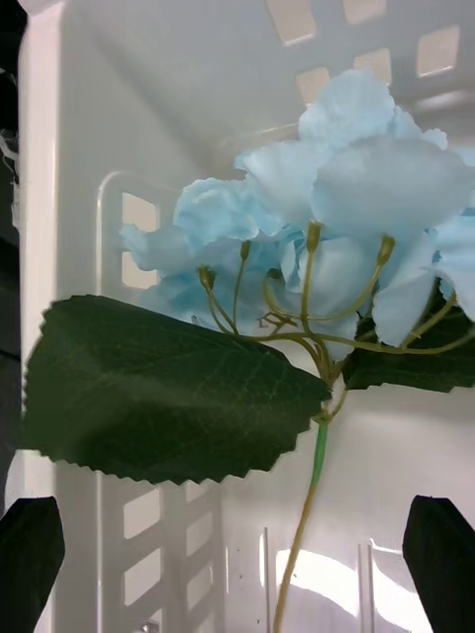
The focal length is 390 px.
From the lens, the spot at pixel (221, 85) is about 16.6 cm away.
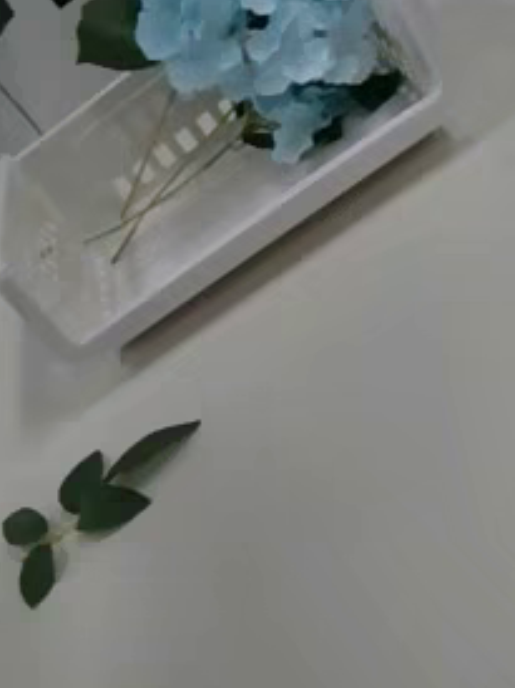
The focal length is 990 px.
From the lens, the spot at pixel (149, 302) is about 72.5 cm away.
